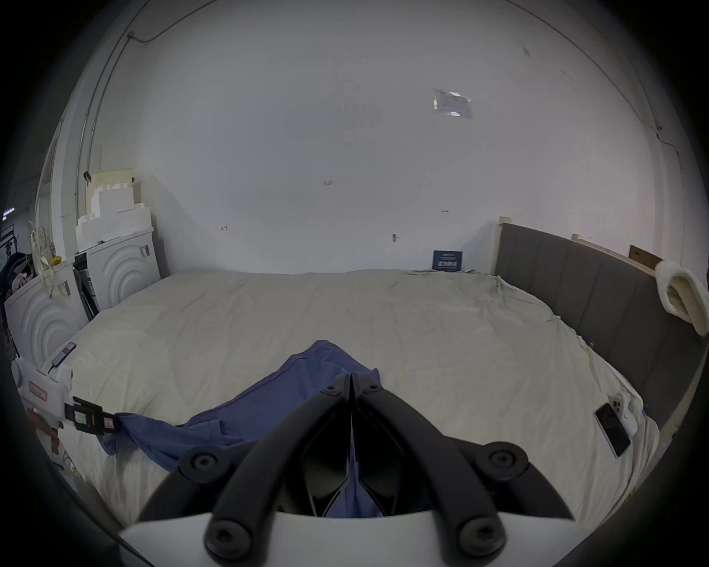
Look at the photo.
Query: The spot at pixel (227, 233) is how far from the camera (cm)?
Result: 108.3cm
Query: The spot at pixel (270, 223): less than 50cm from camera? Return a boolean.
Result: false
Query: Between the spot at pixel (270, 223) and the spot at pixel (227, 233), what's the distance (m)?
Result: 0.300m
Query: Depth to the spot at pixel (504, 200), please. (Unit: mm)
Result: 953mm
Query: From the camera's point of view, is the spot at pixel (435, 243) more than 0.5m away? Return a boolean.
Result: true
